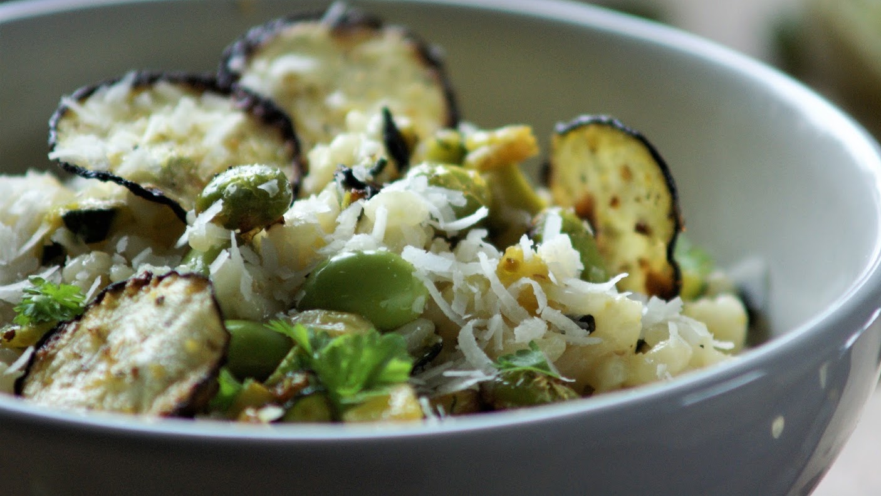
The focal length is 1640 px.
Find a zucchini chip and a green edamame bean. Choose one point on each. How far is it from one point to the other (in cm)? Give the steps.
Zucchini chip: pixel (170, 134), depth ≈ 27.0 cm
Green edamame bean: pixel (367, 288), depth ≈ 23.4 cm
Gap in the image plane ≈ 4.2 cm
Depth gap = 27.0 − 23.4 = 3.6 cm
Straight-line distance = √(gap in the image plane² + depth gap²) = √(4.2² + 3.6²) = 5.5 cm
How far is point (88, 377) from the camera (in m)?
0.221
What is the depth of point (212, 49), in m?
0.321
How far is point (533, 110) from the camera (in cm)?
32.6
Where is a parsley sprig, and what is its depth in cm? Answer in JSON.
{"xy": [351, 362], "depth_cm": 22.2}
